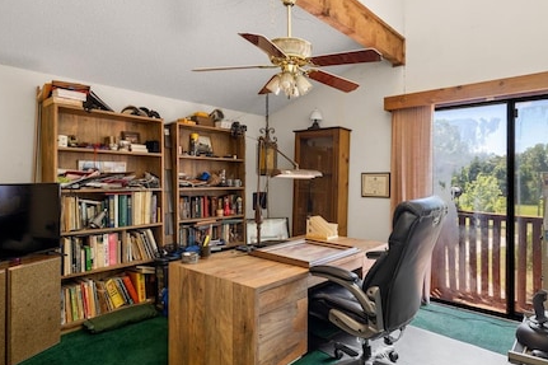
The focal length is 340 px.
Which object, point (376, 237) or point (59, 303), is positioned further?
point (376, 237)

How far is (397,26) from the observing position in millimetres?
3390

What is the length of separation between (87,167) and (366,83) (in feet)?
9.60

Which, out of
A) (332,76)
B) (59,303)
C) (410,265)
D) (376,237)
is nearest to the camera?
(410,265)

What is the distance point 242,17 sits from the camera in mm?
2831

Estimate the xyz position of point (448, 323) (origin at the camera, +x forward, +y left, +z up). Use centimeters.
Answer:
(282, -153, -123)

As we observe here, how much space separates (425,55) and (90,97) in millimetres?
3121

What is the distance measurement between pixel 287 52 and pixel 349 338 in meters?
2.15

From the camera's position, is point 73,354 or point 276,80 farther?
point 73,354

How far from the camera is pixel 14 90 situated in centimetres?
292

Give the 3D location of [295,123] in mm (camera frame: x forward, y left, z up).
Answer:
(4459, -308, 767)

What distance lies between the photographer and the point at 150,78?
11.1ft

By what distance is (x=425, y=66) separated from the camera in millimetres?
3295

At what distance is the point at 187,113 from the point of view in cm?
396

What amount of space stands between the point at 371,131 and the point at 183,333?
2.74 m

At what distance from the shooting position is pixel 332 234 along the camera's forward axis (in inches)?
107

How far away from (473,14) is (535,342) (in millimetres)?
2989

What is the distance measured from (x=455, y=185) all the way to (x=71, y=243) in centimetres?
351

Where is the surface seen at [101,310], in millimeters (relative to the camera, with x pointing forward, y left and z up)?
(3151, 1490, -1126)

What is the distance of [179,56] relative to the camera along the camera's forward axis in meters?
3.18

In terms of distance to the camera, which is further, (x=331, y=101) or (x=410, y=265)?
(x=331, y=101)

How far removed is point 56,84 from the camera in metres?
2.85

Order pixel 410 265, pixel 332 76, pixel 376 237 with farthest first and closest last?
pixel 376 237, pixel 332 76, pixel 410 265
